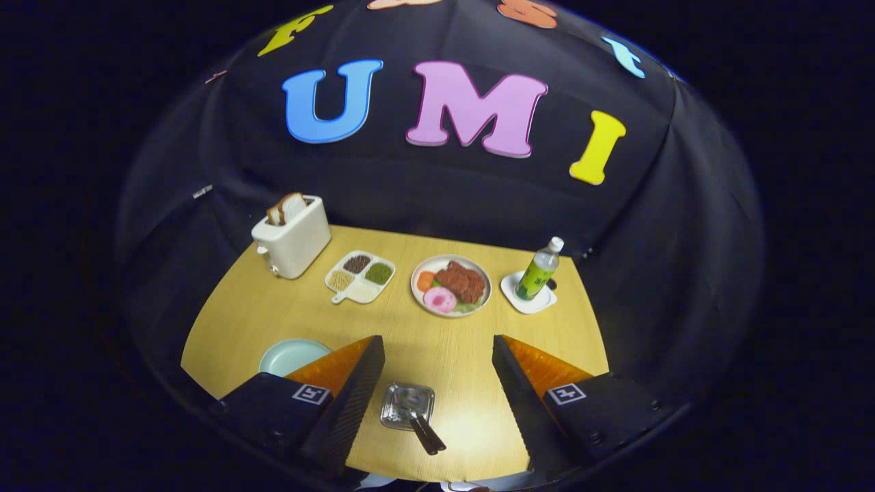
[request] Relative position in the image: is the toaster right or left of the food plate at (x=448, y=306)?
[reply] left
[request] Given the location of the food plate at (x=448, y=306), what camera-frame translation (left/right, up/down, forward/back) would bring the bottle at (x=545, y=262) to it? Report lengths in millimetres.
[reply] left: 211, then down: 119, then forward: 51
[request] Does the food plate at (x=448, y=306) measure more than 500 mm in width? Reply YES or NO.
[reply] NO
